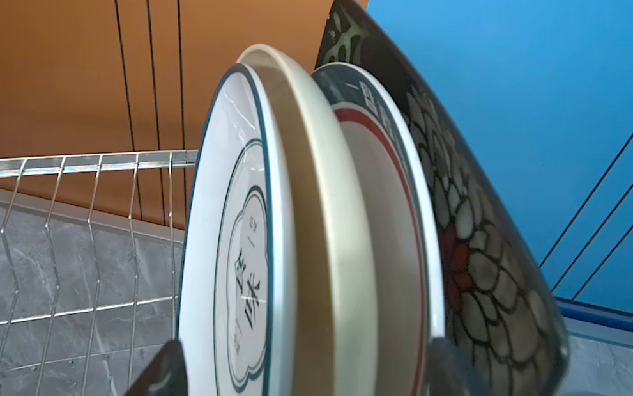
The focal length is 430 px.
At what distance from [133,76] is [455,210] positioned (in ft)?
1.547

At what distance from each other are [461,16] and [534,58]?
91mm

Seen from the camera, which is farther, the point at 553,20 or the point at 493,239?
the point at 553,20

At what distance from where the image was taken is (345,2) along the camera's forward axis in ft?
0.694

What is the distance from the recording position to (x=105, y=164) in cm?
30.0

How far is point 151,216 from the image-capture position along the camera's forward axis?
2.264ft

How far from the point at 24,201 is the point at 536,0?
2.406 feet

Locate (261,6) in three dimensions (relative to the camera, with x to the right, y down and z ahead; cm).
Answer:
(-5.9, -19.1, 43.1)

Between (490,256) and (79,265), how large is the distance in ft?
1.993

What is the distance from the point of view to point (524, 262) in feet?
0.371

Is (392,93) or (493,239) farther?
(392,93)

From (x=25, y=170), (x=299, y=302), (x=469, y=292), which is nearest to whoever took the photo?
(x=299, y=302)

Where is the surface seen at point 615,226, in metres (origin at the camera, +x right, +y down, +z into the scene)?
(0.387, 0.029, 0.582)

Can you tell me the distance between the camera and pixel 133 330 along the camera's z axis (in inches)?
22.05

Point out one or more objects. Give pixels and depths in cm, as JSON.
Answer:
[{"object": "white green-rimmed plate", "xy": [239, 274], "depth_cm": 20.9}, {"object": "black floral plate", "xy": [478, 246], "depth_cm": 14.8}, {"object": "dish rack", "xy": [27, 164], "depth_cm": 28.6}, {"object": "beige plate", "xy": [326, 242], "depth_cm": 12.9}]

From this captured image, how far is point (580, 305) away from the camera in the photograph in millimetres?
696

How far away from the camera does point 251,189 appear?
7.74 inches

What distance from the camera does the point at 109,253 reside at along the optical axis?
630 millimetres
